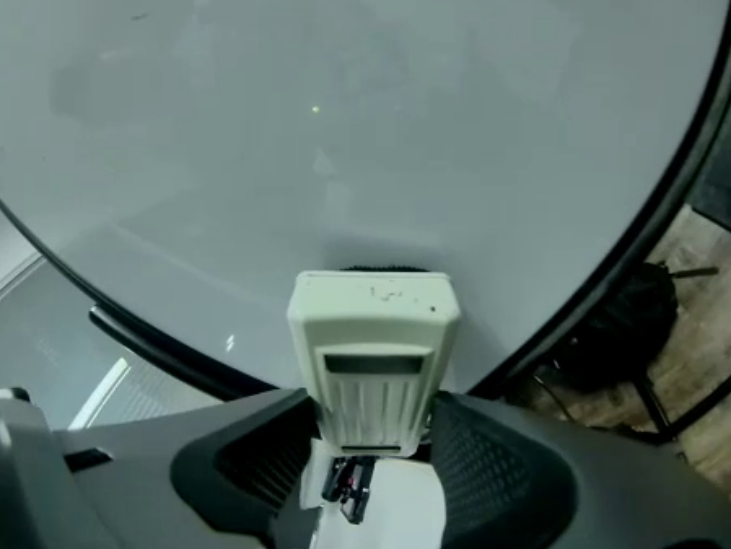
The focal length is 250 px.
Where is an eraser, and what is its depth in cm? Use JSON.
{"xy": [373, 334], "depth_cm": 7.1}
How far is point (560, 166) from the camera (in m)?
0.07
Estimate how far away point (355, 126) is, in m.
0.07
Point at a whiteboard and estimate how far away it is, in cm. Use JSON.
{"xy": [342, 56], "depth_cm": 5.8}
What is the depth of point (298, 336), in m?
0.07
